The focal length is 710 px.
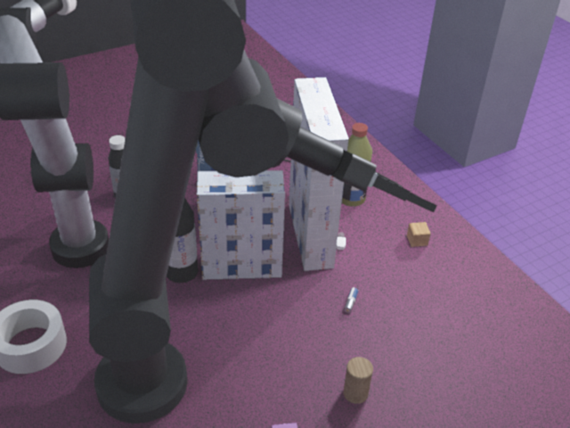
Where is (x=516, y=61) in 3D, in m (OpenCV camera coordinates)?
(0.860, -0.565, 2.620)

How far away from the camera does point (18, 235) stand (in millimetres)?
1371

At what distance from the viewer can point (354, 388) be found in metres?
1.085

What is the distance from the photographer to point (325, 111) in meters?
1.191

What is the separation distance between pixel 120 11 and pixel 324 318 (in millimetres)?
1082

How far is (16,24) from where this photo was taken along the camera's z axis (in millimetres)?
1291

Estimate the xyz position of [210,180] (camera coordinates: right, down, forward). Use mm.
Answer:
(-125, -56, 1194)

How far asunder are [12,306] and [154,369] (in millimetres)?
297

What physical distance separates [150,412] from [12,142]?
81.5 cm

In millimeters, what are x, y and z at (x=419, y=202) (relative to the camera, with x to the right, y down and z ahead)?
(181, -15, 948)

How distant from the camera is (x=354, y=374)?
1071 millimetres

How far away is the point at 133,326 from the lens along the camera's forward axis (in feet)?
3.095

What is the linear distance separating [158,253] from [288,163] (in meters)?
0.714

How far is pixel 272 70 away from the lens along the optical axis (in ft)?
6.131

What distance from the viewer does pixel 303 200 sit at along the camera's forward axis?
1274 millimetres

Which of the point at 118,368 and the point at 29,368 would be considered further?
the point at 29,368

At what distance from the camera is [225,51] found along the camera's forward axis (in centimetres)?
70.5

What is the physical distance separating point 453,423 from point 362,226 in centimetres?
45.8

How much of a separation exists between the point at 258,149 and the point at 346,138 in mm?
309
